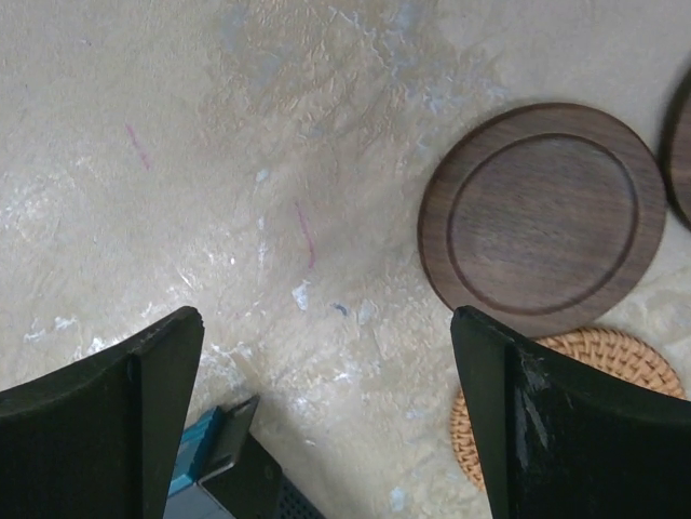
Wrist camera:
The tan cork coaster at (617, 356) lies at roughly 0.195 m from the camera.
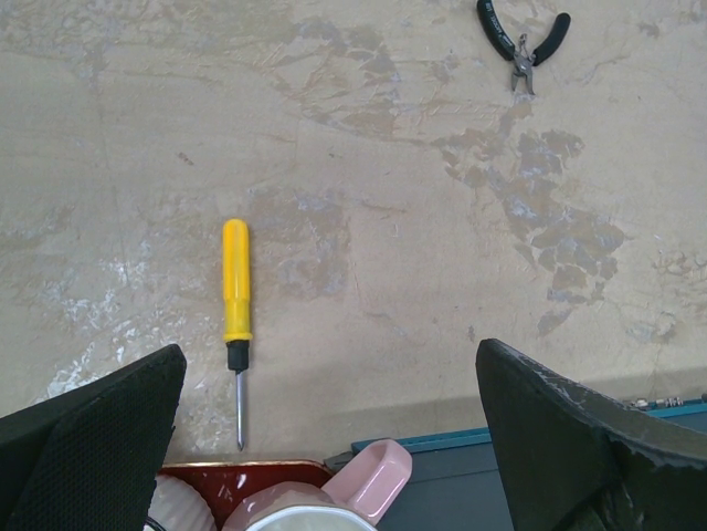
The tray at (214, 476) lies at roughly 0.284 m from the camera.
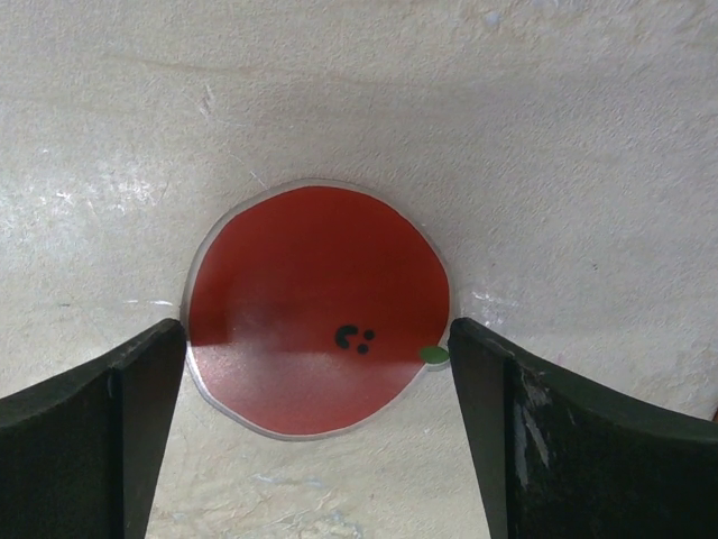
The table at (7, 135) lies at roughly 0.127 m from the camera.
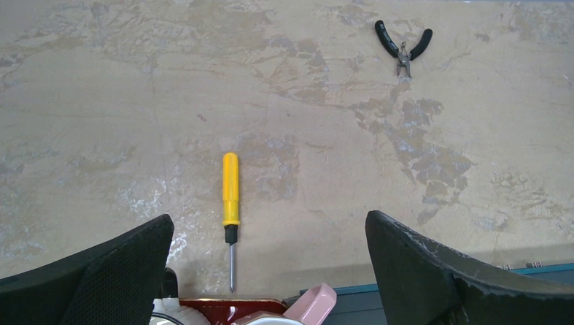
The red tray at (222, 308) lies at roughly 0.309 m from the camera.
